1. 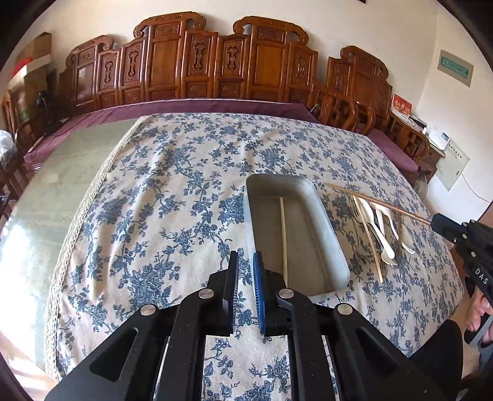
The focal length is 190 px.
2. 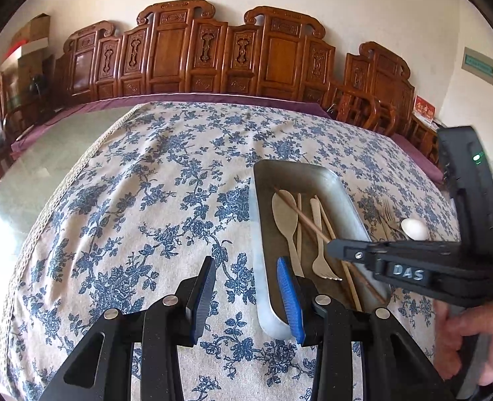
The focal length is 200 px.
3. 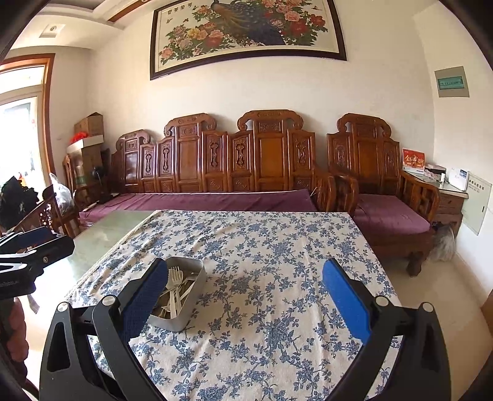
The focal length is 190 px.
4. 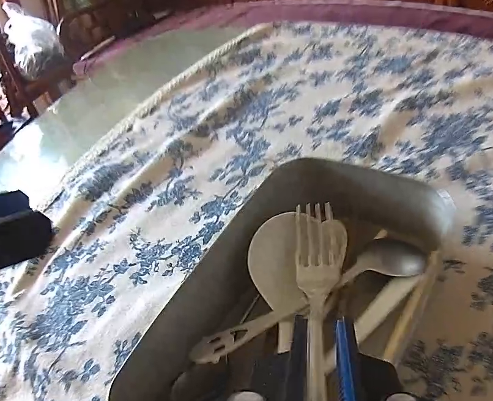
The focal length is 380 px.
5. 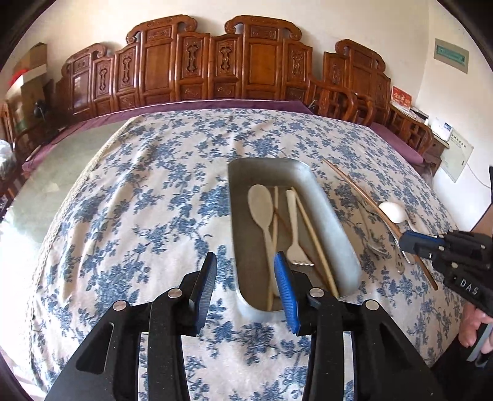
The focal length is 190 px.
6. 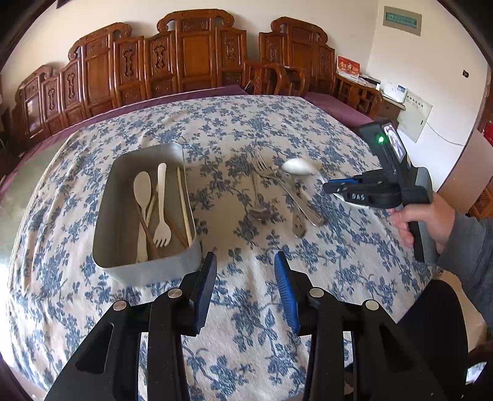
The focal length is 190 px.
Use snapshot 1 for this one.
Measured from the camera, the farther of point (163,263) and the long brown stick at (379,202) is the long brown stick at (379,202).
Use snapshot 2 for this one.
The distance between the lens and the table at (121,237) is 21 centimeters.
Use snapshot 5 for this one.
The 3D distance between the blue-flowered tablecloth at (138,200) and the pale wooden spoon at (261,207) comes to 19 centimeters.
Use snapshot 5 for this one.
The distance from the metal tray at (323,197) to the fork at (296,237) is 6 centimeters.
